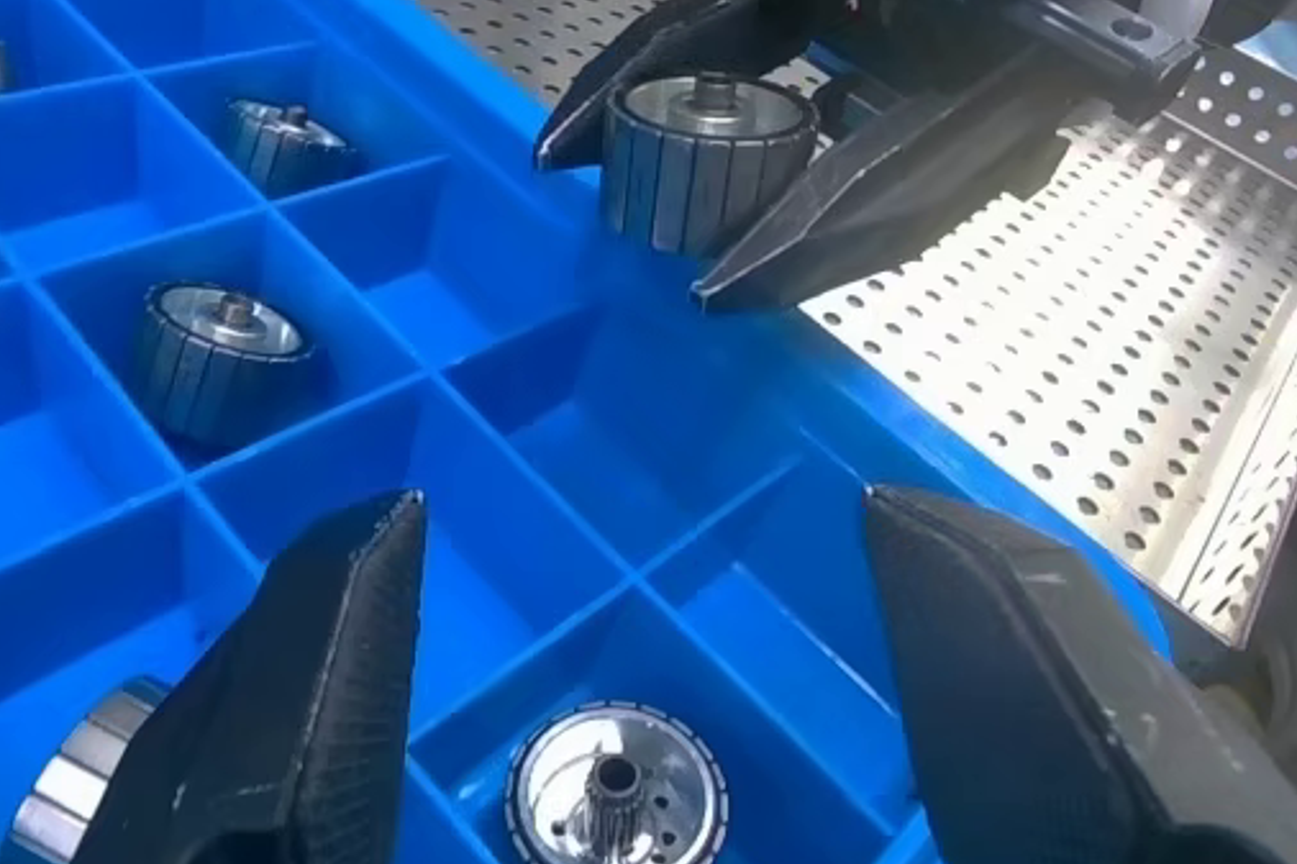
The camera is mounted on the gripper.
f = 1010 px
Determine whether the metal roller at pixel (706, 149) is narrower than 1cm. No.
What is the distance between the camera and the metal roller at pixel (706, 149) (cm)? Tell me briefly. Along the camera's viewing axis, the metal roller at pixel (706, 149) is 17.5cm out.
